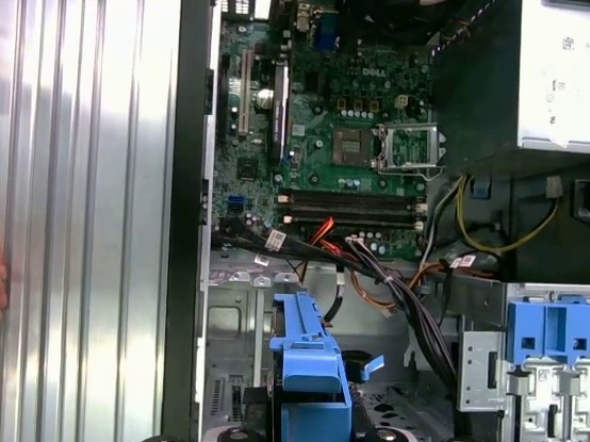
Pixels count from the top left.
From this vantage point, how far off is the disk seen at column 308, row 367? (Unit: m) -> 0.125 m
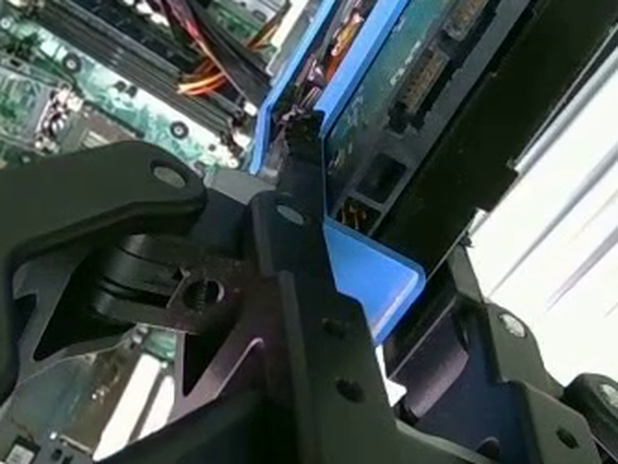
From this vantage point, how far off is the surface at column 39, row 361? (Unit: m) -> 0.098 m
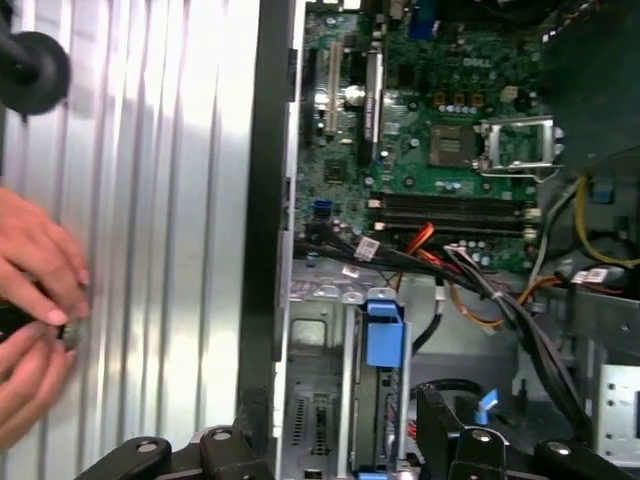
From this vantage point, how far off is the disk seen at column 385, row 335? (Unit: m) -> 0.241 m
